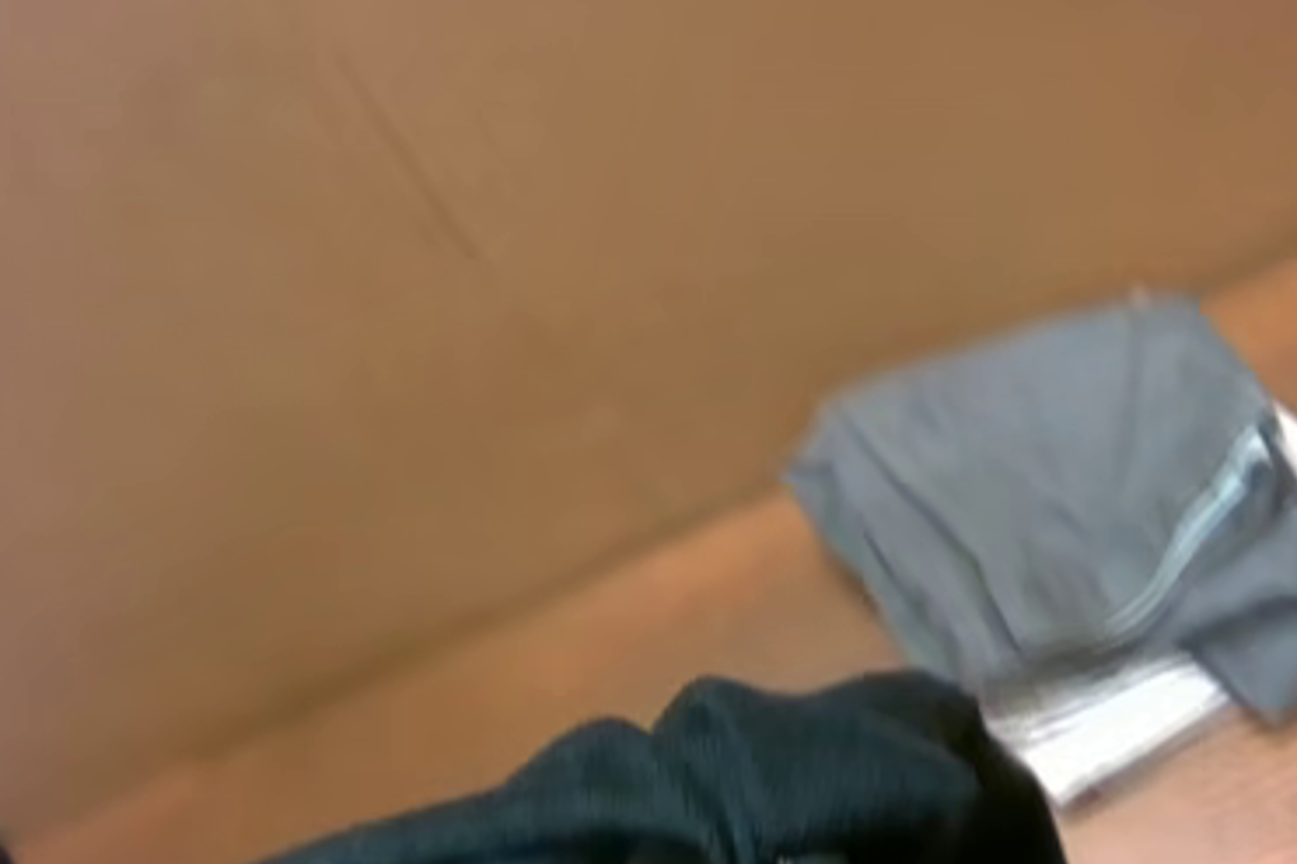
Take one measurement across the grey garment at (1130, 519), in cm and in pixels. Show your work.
True span ≈ 21.9 cm
Endpoints: (902, 645), (1270, 442)
Span in the image = √((1270 − 902)² + (645 − 442)²) = 420 px
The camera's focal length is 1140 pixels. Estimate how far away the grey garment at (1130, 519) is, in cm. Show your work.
Depth = focal length × true span / span in the image = 1140 × 21.9 / 420 = 59.4 cm
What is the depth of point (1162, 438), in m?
0.631
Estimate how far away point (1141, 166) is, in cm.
74.5
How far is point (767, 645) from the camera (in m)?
0.768
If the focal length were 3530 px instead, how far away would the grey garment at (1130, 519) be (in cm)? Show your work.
Depth = focal length × true span / span in the image = 3530 × 21.9 / 420 = 184.1 cm
